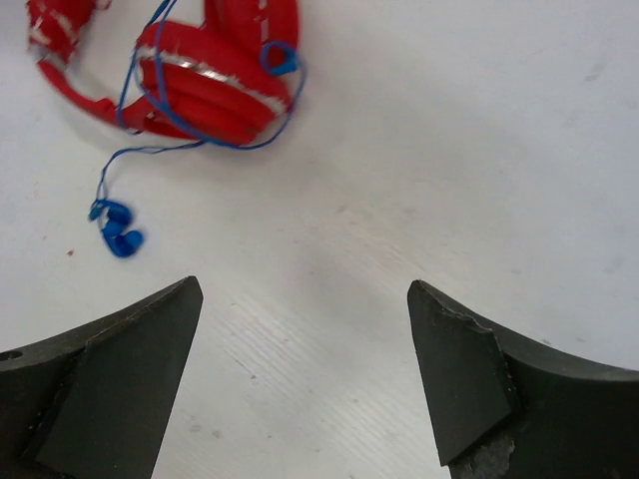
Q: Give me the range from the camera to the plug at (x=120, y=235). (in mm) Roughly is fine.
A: 281 mm
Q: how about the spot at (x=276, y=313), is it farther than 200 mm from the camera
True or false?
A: true
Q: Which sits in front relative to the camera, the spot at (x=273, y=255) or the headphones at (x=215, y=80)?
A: the headphones at (x=215, y=80)
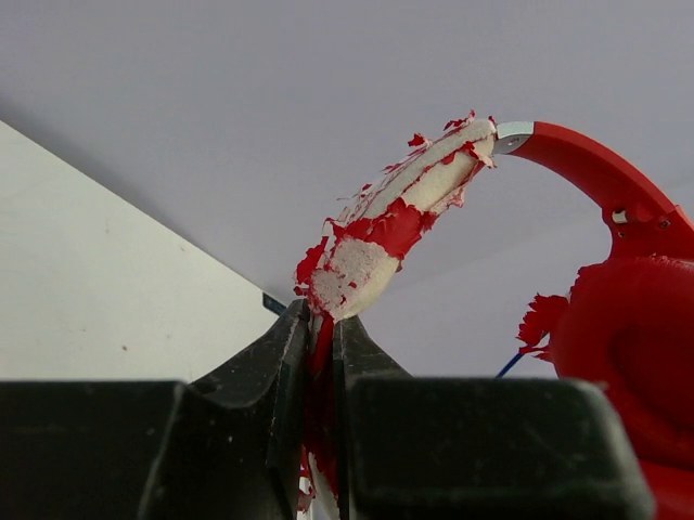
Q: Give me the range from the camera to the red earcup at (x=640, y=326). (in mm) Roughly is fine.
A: 154 mm
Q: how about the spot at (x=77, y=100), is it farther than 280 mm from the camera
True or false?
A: true
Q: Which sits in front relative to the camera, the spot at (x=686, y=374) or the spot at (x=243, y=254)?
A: the spot at (x=686, y=374)
